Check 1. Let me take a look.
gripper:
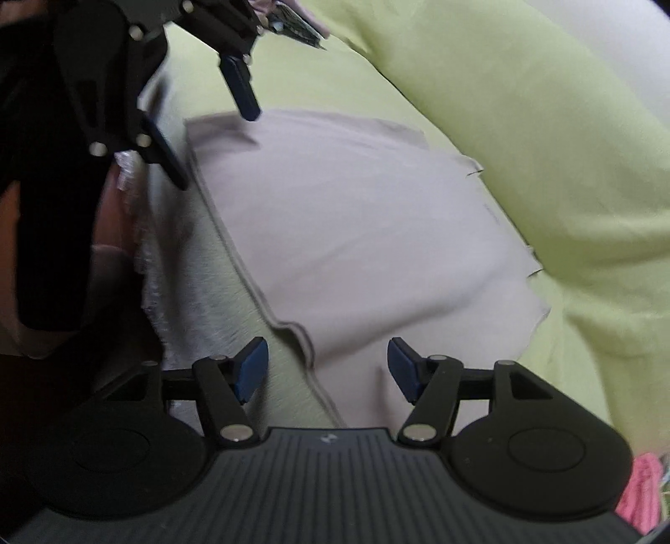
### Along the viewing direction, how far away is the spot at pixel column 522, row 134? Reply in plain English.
The spot at pixel column 522, row 134 has a depth from the camera of 51.3cm.

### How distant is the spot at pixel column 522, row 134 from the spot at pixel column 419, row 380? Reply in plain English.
The direct distance between the spot at pixel column 419, row 380 and the spot at pixel column 522, row 134 works out to 64.5cm.

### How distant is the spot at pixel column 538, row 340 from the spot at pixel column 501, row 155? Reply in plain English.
A straight line from the spot at pixel column 501, row 155 to the spot at pixel column 538, row 340 would be 39.5cm long.

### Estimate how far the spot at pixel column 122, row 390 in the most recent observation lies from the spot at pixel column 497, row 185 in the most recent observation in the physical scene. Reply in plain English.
Taking depth into account, the spot at pixel column 497, row 185 in the most recent observation and the spot at pixel column 122, row 390 in the most recent observation are 68.7cm apart.

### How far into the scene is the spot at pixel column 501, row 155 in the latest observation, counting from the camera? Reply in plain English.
The image puts the spot at pixel column 501, row 155 in the latest observation at a depth of 55.7cm.

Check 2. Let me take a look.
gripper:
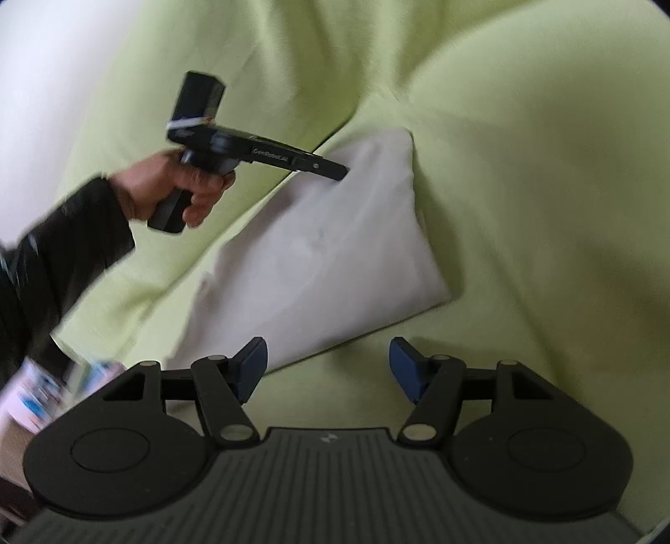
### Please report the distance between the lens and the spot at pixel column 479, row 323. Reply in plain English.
From the lens, the spot at pixel column 479, row 323 is about 13.6cm away.

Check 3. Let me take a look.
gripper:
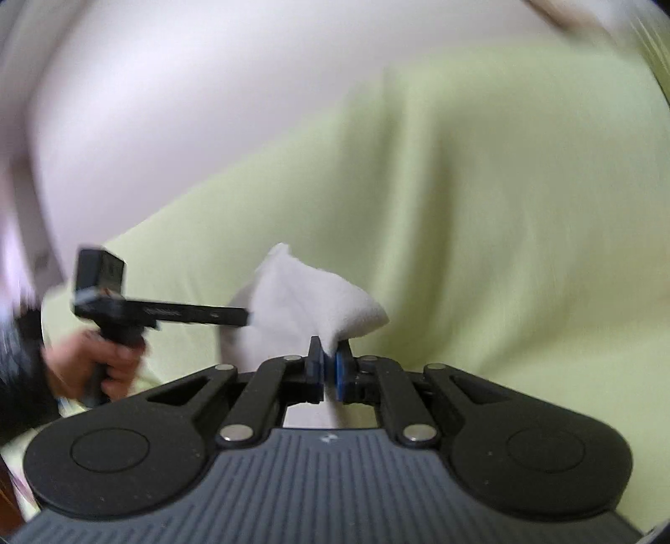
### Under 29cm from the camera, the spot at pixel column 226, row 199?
no

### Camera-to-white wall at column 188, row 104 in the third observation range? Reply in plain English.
The white wall at column 188, row 104 in the third observation lies at roughly 73.1cm from the camera.

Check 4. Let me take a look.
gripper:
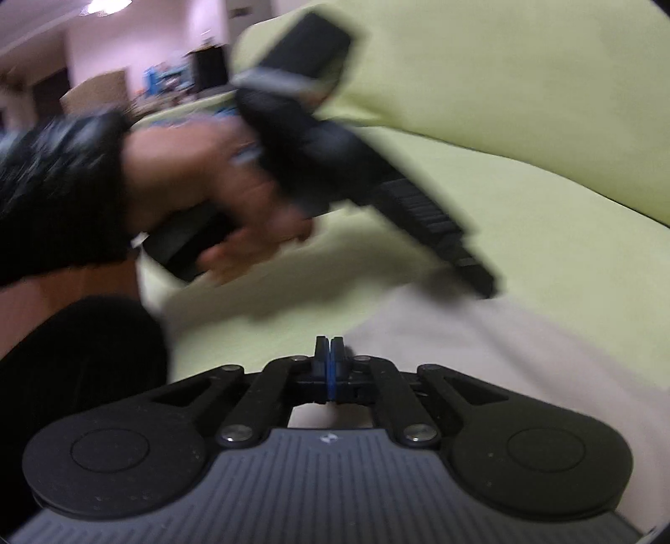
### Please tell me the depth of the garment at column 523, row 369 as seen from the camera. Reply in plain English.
The garment at column 523, row 369 has a depth from the camera of 14.3cm.

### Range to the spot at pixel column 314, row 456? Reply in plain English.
The spot at pixel column 314, row 456 sits 5.3cm from the camera.

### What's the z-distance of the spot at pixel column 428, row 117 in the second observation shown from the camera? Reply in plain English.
The depth of the spot at pixel column 428, row 117 in the second observation shown is 25.6cm.

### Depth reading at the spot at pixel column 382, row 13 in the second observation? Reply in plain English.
The distance from the camera to the spot at pixel column 382, row 13 in the second observation is 26.9cm.

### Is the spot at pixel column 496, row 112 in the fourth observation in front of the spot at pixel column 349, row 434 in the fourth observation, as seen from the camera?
no

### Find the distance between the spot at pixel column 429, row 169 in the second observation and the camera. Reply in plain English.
The camera depth at the spot at pixel column 429, row 169 in the second observation is 22.0cm.

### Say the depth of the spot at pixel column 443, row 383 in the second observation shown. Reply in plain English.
The spot at pixel column 443, row 383 in the second observation shown sits 7.8cm from the camera.

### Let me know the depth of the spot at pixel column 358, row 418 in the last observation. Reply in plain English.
The image puts the spot at pixel column 358, row 418 in the last observation at a depth of 13.0cm.

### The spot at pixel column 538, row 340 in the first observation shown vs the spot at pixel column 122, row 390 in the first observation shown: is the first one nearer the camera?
no

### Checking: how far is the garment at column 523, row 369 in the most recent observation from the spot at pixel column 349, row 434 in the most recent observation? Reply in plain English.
Measured in 3D, the distance from the garment at column 523, row 369 in the most recent observation to the spot at pixel column 349, row 434 in the most recent observation is 13.1cm.

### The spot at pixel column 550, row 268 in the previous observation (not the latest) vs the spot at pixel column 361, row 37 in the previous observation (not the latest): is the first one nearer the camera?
yes

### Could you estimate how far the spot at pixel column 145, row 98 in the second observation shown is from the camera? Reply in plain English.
Along the camera's viewing axis, the spot at pixel column 145, row 98 in the second observation shown is 39.0cm out.

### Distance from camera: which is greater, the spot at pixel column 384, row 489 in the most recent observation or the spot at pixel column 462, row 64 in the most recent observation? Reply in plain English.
When the spot at pixel column 384, row 489 in the most recent observation and the spot at pixel column 462, row 64 in the most recent observation are compared by camera distance, the farther is the spot at pixel column 462, row 64 in the most recent observation.

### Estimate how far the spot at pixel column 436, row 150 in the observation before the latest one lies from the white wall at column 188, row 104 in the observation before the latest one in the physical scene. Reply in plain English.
The white wall at column 188, row 104 in the observation before the latest one and the spot at pixel column 436, row 150 in the observation before the latest one sit about 77.8cm from each other.

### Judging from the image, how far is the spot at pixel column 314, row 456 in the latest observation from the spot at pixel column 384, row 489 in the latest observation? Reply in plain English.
The distance of the spot at pixel column 314, row 456 in the latest observation from the spot at pixel column 384, row 489 in the latest observation is about 1.5cm.

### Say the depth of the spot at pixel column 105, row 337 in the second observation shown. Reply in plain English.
The spot at pixel column 105, row 337 in the second observation shown appears at a camera distance of 94.6cm.

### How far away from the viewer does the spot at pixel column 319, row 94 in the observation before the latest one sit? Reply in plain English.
The estimated depth of the spot at pixel column 319, row 94 in the observation before the latest one from the camera is 62.1cm.

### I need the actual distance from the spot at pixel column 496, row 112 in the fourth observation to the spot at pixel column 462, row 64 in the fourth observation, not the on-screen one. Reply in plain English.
The 3D distance between the spot at pixel column 496, row 112 in the fourth observation and the spot at pixel column 462, row 64 in the fourth observation comes to 11.4cm.

